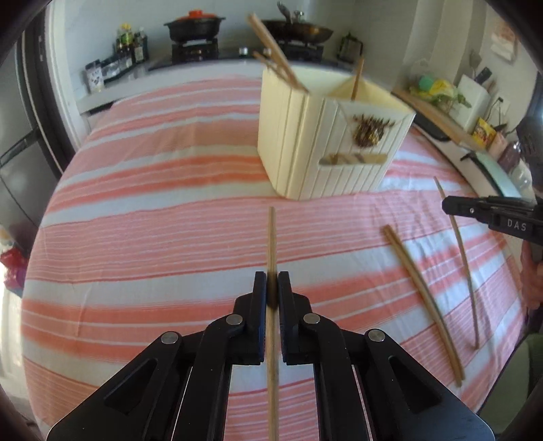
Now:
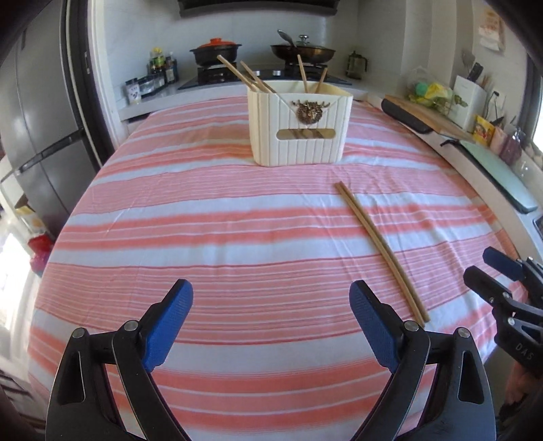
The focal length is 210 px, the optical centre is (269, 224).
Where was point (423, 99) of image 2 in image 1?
[426, 94]
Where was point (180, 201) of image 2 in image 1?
[177, 274]
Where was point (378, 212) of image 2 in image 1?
[427, 265]
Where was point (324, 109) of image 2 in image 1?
[387, 128]
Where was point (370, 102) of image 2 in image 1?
hidden
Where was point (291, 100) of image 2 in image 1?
[353, 114]
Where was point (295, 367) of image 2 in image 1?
out of view
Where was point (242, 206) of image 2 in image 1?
hidden
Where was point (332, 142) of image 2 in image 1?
[379, 169]
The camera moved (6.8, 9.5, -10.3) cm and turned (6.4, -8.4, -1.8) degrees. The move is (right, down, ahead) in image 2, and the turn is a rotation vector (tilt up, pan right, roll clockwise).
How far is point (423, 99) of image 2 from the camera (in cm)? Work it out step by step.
In image 1: (426, 94)
Lens distortion: too large to triangulate
Estimated depth ≈ 61.9 cm
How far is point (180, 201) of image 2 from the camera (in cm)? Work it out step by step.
In image 1: (177, 274)
Lens distortion: too large to triangulate
Estimated depth ≈ 28.0 cm
